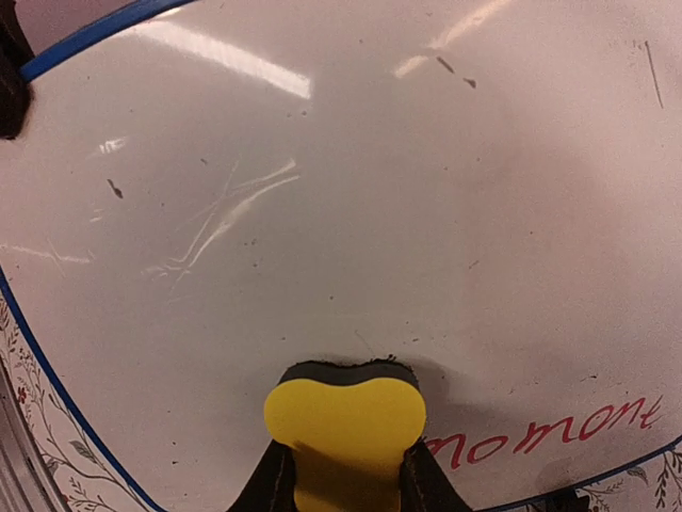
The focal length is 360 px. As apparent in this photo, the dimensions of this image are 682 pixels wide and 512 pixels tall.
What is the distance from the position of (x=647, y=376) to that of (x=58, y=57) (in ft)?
0.71

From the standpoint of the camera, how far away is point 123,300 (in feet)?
0.29

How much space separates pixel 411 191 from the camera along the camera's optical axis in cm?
7.6

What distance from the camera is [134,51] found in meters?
0.06

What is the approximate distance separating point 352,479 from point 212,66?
0.333 ft

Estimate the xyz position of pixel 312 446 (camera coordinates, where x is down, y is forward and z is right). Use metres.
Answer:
(0.046, 0.079, -0.007)

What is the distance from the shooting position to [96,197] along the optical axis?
3.04 inches

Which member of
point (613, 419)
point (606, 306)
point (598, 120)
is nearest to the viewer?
point (598, 120)

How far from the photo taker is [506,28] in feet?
0.20

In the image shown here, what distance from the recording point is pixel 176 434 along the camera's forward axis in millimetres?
111

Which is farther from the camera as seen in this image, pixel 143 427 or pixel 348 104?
pixel 143 427

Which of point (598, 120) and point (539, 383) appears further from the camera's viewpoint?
point (539, 383)

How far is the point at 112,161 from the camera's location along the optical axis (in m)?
0.07

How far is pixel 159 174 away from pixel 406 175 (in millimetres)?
56

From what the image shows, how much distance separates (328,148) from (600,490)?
8.88 inches

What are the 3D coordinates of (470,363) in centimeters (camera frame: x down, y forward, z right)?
(3.0, 9.4, 3.5)

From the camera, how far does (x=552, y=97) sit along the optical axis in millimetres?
66

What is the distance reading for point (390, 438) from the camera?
78 millimetres

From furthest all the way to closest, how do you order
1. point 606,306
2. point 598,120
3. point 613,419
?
point 613,419, point 606,306, point 598,120

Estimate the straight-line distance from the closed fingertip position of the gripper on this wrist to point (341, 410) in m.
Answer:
0.02

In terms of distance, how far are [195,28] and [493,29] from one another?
0.202ft

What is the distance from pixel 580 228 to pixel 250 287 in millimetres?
84

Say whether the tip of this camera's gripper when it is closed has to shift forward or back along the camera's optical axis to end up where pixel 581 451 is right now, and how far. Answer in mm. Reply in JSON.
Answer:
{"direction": "forward", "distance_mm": 23}

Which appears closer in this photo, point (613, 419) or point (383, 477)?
point (383, 477)

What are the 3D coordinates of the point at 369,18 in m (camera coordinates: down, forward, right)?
(-0.046, 0.061, 0.005)

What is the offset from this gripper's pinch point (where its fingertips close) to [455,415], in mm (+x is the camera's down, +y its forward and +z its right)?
(-2, 9, 34)

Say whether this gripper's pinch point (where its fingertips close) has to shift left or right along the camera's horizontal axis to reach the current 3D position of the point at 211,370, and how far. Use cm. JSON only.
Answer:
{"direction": "left", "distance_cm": 4.0}
